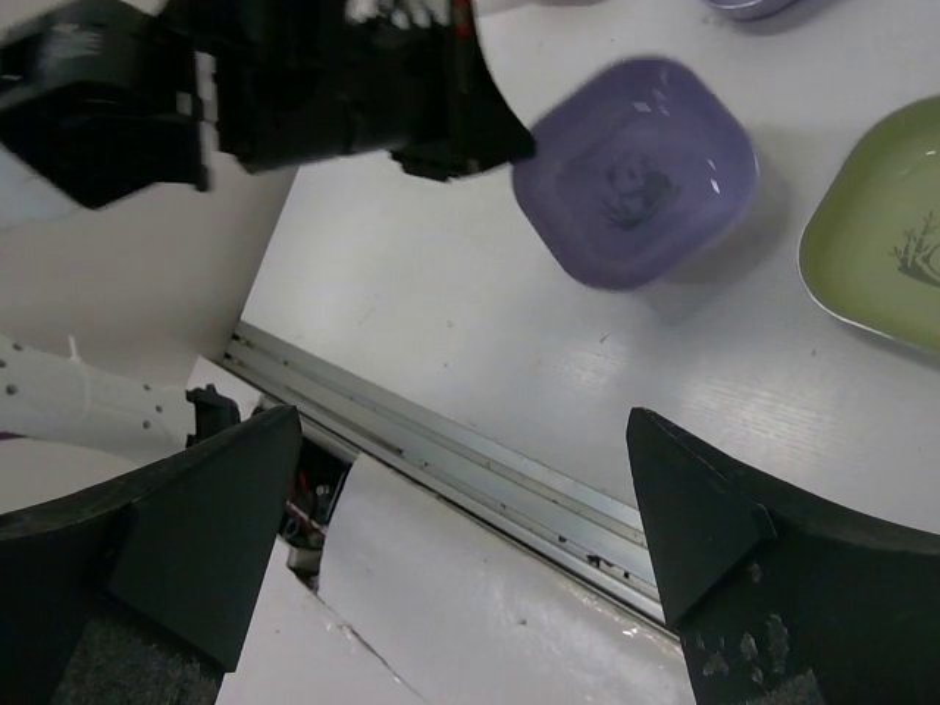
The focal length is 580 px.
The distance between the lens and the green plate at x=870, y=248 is 0.35 metres.
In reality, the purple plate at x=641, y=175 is 0.14 metres wide.
